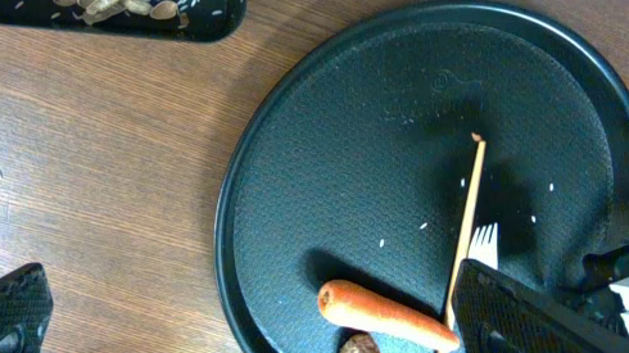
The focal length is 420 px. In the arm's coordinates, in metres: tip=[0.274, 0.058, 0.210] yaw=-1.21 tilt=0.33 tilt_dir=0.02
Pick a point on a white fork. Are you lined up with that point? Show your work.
White fork: at (487, 232)
Going straight down, the gripper lands at: (221, 138)
Gap right in the image ≈ 0.225 m
Gap up in the image ≈ -0.083 m
Image right, in the arm's axes = (cos(yaw), sin(yaw)) = (cos(-1.21), sin(-1.21)) = (0.353, -0.936)
Image up, in the arm's axes = (-sin(yaw), cos(yaw)) = (0.936, 0.353)
Move = gap right · image right + gap up · image up = 0.225 · (0.353, -0.936) + (-0.083) · (0.936, 0.353) = (0.002, -0.240) m
Goal = tip + move = (0.274, 0.058) + (0.002, -0.240) = (0.276, -0.182) m
Length of the move = √(0.002² + (-0.240)²) = 0.240 m
Lined up (within 0.02 m)? 0.240 ≥ 0.02, so no
